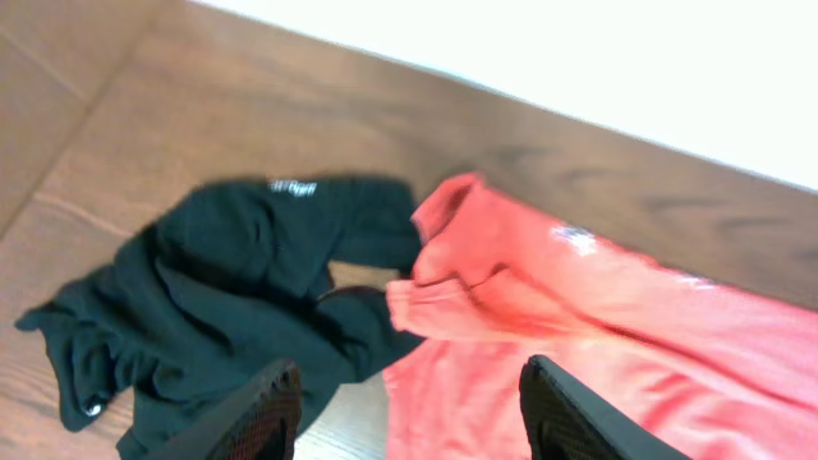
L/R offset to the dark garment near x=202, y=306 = left by 203 millimetres
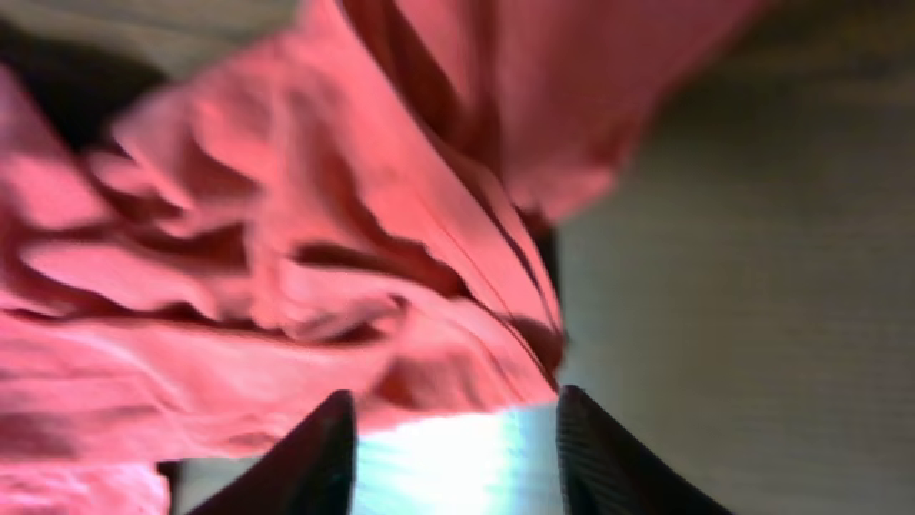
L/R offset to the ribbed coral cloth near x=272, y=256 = left by 54 millimetres
